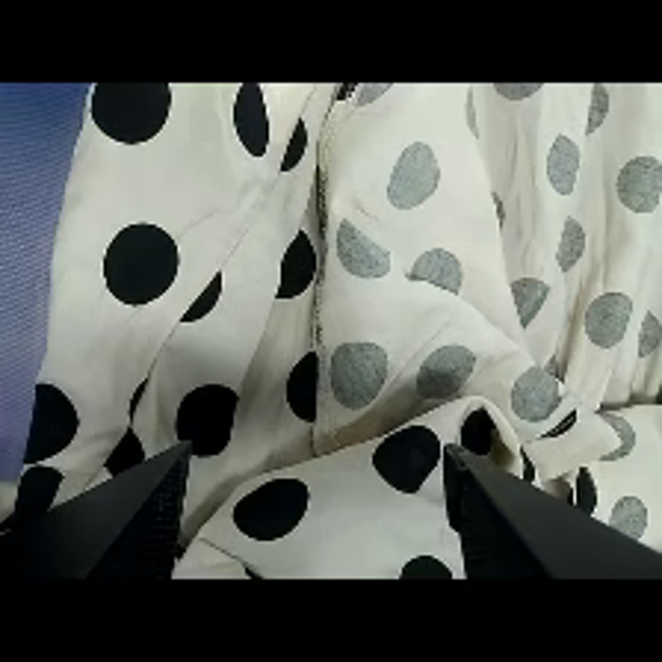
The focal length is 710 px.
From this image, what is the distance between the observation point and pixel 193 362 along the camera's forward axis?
0.882 feet

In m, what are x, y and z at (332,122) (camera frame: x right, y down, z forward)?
(0.009, -0.089, 0.285)

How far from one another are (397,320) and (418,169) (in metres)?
0.065

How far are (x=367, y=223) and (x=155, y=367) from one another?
0.333 feet

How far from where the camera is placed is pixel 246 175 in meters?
0.267

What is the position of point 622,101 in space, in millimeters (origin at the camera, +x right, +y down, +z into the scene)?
(160, -124, 364)

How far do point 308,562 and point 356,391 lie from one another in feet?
0.242

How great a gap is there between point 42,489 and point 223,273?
10.0 centimetres

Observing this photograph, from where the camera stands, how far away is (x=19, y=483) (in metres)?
0.242

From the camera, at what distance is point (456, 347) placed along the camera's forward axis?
12.32 inches

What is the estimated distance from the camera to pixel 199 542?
10.34 inches

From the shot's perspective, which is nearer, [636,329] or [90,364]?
[90,364]

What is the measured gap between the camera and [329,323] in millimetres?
286

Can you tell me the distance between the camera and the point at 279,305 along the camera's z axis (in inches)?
11.28

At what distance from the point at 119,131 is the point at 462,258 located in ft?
0.524

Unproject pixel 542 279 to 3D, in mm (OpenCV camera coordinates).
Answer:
(115, -32, 351)

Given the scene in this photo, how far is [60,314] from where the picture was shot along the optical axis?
0.242 meters

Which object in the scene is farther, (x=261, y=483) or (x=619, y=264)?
(x=619, y=264)

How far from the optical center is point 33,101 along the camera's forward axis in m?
0.231

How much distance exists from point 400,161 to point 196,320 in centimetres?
10.8
